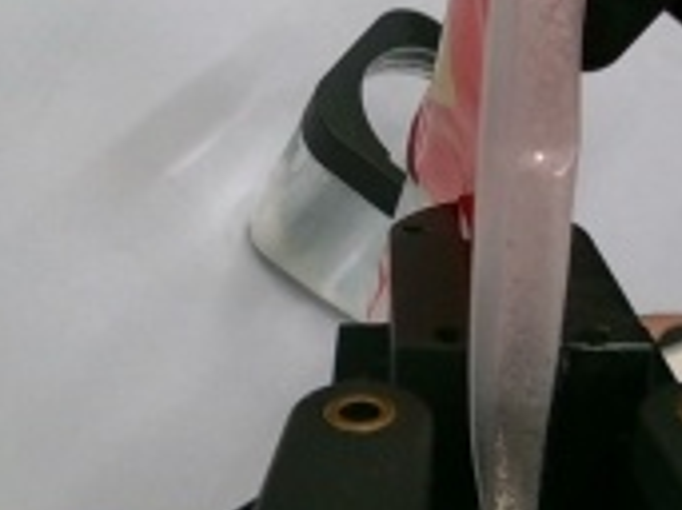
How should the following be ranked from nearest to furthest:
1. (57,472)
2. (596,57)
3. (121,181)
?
(57,472) < (596,57) < (121,181)

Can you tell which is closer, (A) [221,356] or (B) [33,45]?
(A) [221,356]

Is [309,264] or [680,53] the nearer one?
[309,264]

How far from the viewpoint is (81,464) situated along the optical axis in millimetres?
270

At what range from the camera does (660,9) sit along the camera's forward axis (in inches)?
10.76

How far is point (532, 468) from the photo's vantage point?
81mm

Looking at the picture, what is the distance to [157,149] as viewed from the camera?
33.3 cm

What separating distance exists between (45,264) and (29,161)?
41mm

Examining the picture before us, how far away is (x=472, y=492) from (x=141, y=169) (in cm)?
26.4

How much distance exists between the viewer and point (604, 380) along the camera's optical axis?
0.079 metres

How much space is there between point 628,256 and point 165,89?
8.63 inches

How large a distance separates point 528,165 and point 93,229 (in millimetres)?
253

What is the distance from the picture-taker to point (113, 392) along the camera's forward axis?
0.932ft

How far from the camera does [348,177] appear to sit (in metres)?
0.268

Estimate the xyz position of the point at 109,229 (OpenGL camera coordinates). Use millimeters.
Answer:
(-81, 9, -311)

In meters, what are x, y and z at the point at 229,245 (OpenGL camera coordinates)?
(-0.041, 0.004, -0.325)

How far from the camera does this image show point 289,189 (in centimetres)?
29.4

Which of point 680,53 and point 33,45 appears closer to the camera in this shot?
point 33,45

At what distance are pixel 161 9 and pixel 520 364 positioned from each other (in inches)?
12.67

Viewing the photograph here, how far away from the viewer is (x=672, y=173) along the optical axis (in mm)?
437

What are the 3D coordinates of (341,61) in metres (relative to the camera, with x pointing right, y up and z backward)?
(0.000, 0.061, -0.276)

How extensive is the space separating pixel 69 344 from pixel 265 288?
0.072 meters

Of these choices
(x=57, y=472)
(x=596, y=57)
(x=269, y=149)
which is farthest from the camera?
(x=269, y=149)
